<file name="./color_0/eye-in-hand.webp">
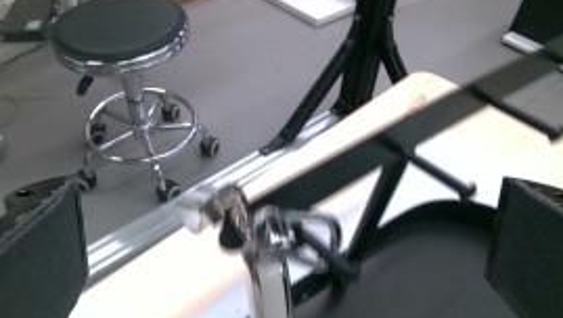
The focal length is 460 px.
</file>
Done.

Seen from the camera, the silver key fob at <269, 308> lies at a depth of 0.17 meters.
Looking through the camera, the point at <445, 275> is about 0.38 meters away.
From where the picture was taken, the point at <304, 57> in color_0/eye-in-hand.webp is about 1.78 meters away.
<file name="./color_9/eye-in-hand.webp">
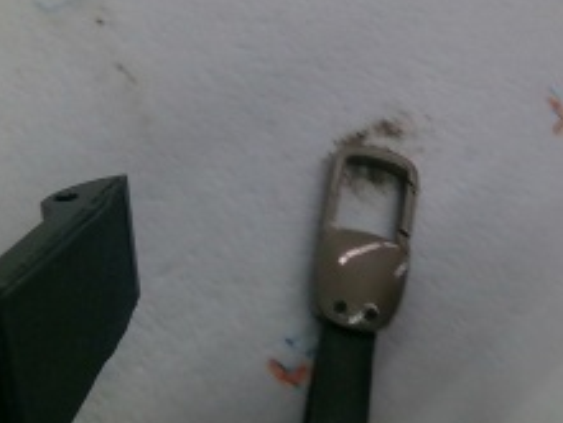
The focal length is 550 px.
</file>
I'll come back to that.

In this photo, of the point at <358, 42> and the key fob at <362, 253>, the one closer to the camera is the key fob at <362, 253>.
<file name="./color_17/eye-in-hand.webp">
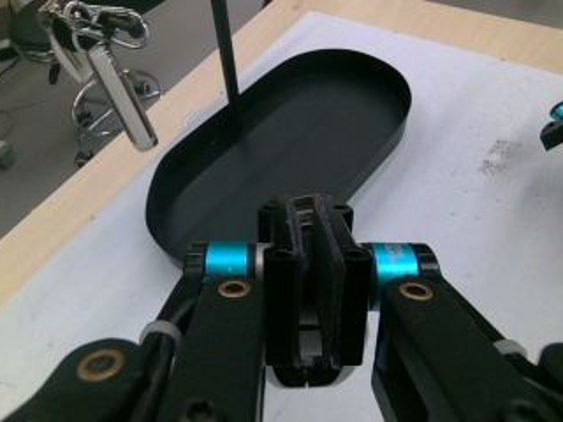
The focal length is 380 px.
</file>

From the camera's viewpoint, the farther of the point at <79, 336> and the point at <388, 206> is the point at <388, 206>.
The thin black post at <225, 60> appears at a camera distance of 0.33 meters.
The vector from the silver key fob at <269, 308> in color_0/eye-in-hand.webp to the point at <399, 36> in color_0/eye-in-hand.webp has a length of 1.92 meters.
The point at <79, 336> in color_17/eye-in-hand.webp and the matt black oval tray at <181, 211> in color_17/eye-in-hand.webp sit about 0.13 meters from each other.
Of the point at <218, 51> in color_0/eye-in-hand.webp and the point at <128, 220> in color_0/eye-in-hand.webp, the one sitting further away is the point at <218, 51> in color_0/eye-in-hand.webp.
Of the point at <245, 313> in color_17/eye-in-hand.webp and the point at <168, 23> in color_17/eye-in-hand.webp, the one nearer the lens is the point at <245, 313> in color_17/eye-in-hand.webp.
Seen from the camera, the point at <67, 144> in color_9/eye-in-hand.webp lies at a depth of 0.13 meters.
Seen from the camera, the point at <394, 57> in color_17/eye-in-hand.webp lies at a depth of 0.46 meters.
